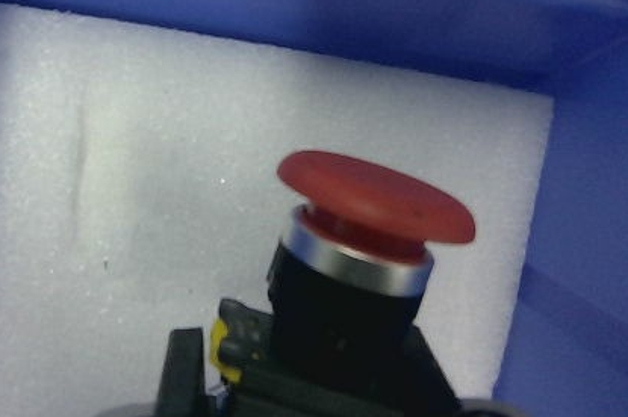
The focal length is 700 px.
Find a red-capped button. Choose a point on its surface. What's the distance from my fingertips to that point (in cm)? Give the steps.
Where the fingertips would meet: pixel (293, 371), depth ~ 16.0 cm
Red-capped button: pixel (374, 209), depth ~ 13.8 cm
Ahead = object depth - fingertip depth = 13.8 - 16.0 = -2.2 cm
Right of the fingertips ~ 1.4 cm
Down from the fingertips ~ -4.0 cm
Total distance = sqrt(ahead**2 + right**2 + down**2) = sqrt((-2.2)**2 + 1.4**2 + (-4.0)**2) = 4.8 cm
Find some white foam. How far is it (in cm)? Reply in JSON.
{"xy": [111, 200], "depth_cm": 19.7}
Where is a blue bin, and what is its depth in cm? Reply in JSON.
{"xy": [595, 18], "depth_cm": 17.1}
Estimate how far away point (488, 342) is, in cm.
21.1
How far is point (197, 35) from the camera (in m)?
0.196
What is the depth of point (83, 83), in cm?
19.3
